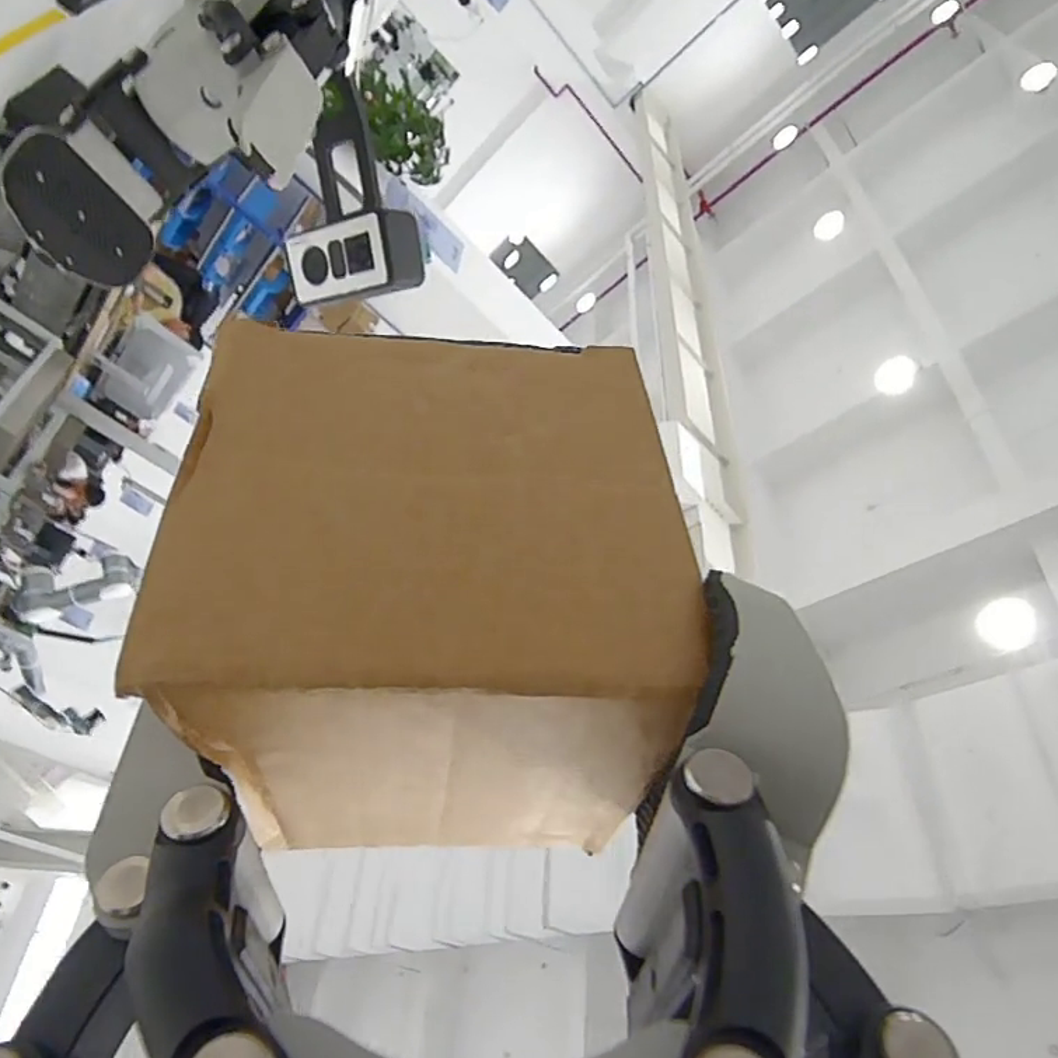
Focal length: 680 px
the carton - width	7.9 centimetres
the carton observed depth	9.9 centimetres
